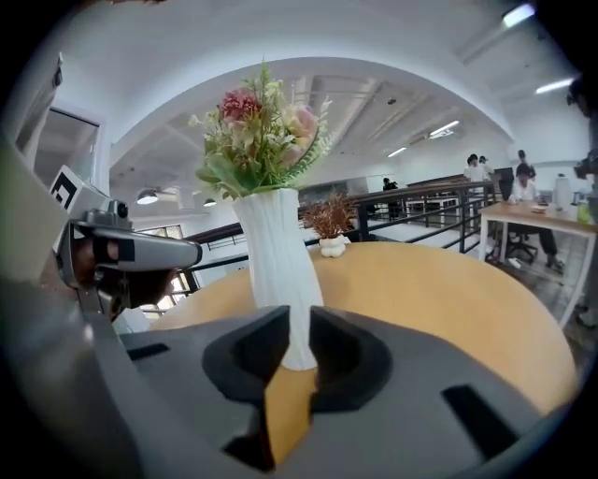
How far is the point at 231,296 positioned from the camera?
1.269 ft

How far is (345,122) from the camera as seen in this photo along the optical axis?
326.2 cm

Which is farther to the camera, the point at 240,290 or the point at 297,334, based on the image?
the point at 240,290

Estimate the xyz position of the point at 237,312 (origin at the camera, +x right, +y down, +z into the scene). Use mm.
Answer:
(-151, 179, 305)

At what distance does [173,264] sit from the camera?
0.097 m

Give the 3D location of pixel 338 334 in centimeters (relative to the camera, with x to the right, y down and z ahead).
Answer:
(2.4, 5.9, 7.5)

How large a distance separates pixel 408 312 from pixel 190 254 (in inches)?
12.56

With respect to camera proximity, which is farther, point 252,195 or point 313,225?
point 313,225

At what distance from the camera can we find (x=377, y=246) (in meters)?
0.530

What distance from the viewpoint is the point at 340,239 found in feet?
1.703

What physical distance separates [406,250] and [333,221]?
0.287 m

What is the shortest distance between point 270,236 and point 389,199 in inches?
39.06

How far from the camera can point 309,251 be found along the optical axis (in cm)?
67.3

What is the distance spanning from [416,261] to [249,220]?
0.447m

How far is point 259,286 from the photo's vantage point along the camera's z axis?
0.442ft

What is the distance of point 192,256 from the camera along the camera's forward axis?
4.37 inches

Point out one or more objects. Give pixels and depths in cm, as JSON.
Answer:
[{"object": "vase", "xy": [276, 254], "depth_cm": 12.6}]

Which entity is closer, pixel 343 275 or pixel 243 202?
pixel 243 202
